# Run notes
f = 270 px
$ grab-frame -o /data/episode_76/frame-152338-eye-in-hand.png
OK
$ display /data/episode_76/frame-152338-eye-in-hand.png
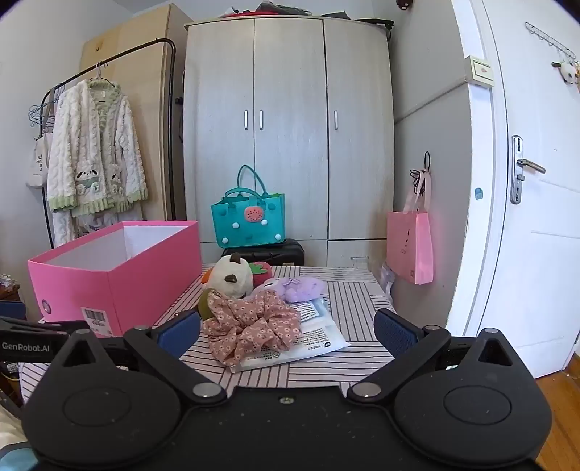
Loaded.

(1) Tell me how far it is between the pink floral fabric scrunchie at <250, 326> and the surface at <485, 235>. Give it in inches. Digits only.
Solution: 30.6
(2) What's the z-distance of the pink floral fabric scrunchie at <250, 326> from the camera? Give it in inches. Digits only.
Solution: 11.3
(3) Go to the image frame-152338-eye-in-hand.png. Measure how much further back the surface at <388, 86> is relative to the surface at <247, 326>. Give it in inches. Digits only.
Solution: 32.7
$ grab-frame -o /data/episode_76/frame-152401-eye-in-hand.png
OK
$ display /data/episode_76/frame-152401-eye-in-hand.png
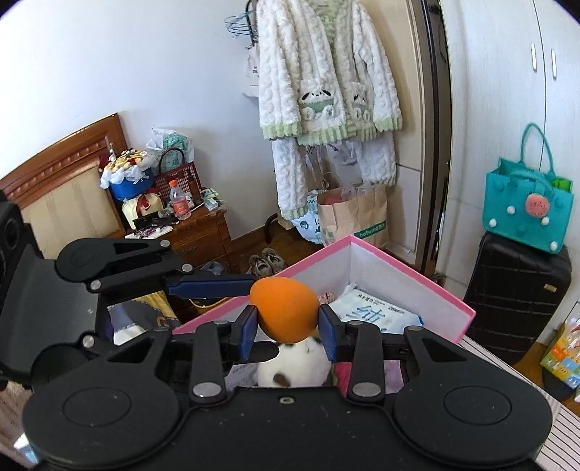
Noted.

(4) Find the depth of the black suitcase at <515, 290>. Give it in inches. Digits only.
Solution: 24.4
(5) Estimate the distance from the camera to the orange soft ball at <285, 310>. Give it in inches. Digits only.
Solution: 5.5
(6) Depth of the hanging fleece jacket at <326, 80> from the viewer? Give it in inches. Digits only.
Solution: 30.9
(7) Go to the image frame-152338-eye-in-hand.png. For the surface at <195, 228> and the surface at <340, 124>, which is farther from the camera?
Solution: surface at <340, 124>
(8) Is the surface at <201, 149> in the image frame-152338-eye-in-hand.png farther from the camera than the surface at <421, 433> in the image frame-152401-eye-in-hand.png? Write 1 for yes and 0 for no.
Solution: 1
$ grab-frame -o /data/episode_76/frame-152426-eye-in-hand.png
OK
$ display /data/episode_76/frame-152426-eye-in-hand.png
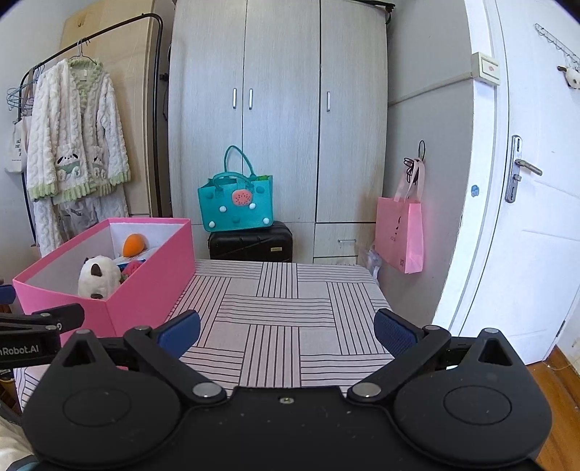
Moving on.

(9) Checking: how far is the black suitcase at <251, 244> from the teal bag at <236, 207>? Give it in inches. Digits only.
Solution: 6.4
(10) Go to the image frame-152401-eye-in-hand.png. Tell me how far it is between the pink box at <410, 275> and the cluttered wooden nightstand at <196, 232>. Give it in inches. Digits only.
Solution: 38.7
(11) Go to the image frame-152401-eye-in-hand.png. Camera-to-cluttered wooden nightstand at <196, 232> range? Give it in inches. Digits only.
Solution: 44.1
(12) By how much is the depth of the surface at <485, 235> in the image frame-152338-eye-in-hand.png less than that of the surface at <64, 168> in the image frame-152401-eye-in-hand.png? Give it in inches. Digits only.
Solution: 10.0
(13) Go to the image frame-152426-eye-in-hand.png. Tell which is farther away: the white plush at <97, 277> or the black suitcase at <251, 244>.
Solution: black suitcase
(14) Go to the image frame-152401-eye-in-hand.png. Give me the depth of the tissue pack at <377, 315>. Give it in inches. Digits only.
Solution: 13.1
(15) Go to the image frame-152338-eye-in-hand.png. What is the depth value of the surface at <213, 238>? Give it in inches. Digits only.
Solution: 52.5
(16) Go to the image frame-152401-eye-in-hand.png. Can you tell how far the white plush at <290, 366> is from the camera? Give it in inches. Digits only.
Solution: 9.5
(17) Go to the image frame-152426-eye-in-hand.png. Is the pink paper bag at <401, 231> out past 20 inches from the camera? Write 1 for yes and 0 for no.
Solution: 1
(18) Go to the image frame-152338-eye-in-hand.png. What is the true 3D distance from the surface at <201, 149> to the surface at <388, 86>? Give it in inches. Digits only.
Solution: 39.5
